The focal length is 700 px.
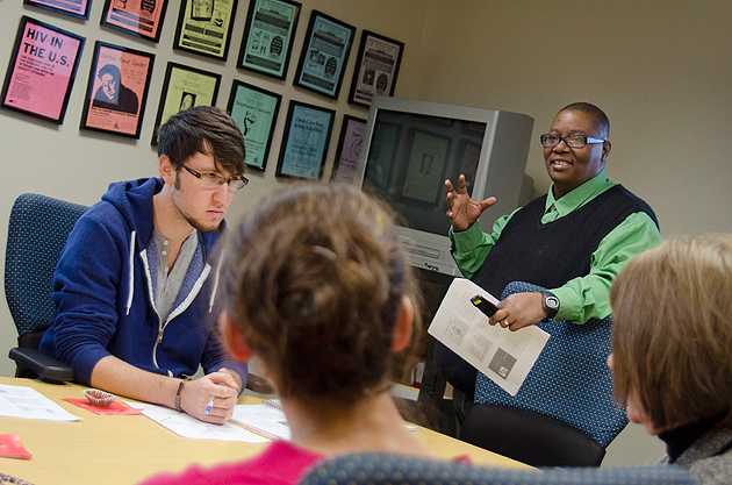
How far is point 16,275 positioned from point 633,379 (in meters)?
1.56

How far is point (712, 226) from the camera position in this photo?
2.98 metres

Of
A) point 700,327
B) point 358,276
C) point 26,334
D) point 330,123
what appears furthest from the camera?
point 330,123

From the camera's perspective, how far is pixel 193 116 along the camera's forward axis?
1839 mm

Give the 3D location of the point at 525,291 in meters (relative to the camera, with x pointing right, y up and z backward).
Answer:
(0.44, -0.13, -1.93)

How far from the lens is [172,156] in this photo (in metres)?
1.86

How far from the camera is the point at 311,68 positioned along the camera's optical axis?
379 cm

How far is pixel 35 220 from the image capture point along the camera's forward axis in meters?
1.86

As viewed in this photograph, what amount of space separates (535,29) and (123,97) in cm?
216

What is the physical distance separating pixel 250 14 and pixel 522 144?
1498mm

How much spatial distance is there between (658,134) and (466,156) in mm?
876

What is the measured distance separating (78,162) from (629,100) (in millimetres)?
2541

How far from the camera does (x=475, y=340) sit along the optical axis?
6.14 feet

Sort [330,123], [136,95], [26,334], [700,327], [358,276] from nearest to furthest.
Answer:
[358,276], [700,327], [26,334], [136,95], [330,123]

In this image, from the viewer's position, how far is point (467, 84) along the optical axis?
405cm

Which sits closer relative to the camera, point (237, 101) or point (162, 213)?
point (162, 213)

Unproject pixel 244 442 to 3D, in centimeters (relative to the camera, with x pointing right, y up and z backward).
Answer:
(-23, -39, -135)

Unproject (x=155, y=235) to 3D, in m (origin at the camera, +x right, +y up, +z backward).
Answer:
(-0.55, 0.02, -1.84)

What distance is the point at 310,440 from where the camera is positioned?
0.53 m

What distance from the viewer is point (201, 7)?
3.31 m

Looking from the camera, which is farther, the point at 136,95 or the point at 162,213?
the point at 136,95

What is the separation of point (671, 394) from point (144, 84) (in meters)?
2.83

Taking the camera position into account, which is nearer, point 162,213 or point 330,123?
point 162,213
